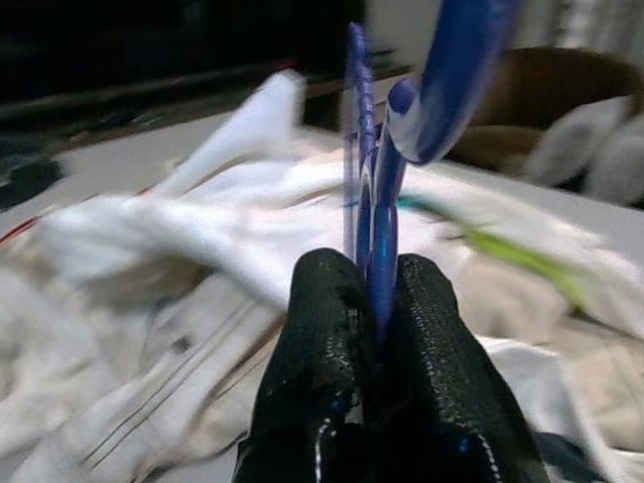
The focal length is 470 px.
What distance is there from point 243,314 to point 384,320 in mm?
207

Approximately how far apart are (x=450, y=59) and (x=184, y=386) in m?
0.24

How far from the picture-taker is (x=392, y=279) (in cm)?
8.2

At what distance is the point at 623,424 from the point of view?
29.3 cm

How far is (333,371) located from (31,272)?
34.1 cm

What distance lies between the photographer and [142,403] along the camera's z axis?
0.800 ft

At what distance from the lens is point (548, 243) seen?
0.38 m

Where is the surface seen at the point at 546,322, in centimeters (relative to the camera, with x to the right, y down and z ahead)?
(17.3, 6.3, 35.7)

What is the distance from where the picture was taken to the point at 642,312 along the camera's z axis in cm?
36.6

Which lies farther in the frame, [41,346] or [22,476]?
[41,346]

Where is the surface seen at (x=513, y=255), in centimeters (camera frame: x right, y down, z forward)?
(14.8, 1.1, 35.6)

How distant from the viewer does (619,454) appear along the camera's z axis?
26.9cm

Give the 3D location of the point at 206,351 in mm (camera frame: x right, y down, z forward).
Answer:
(-64, 62, 262)

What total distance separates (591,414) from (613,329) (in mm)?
100

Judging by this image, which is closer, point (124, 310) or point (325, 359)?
point (325, 359)

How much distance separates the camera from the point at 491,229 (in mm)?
354

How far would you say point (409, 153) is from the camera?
0.204 feet

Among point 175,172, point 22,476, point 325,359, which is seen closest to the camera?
point 325,359

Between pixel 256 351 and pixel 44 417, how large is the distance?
144 mm

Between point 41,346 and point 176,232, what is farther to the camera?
point 41,346

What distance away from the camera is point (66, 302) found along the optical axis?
12.89 inches

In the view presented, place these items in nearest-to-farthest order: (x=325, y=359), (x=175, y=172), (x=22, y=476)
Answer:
(x=325, y=359)
(x=22, y=476)
(x=175, y=172)

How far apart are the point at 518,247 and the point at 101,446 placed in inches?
12.01
